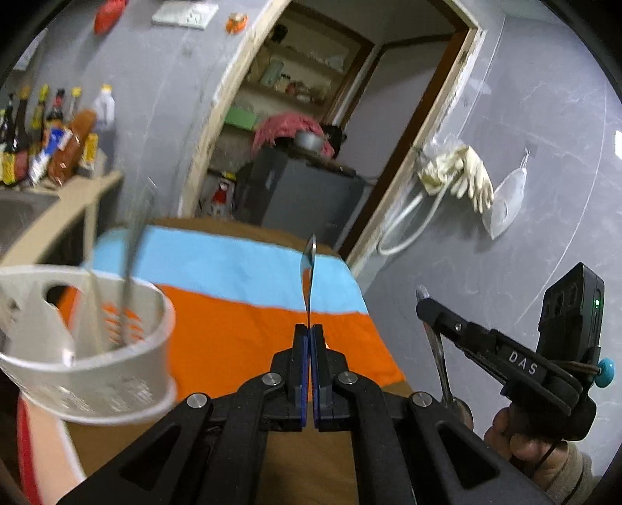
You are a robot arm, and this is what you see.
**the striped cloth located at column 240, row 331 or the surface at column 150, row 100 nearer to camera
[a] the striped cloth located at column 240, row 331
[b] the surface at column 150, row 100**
a

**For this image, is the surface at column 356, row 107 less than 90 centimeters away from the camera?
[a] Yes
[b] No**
b

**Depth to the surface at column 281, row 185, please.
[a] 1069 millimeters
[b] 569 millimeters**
a

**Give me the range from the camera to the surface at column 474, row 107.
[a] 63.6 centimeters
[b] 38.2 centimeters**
a

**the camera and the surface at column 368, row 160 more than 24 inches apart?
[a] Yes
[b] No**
a

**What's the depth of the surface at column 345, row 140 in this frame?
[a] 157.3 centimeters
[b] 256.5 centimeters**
a

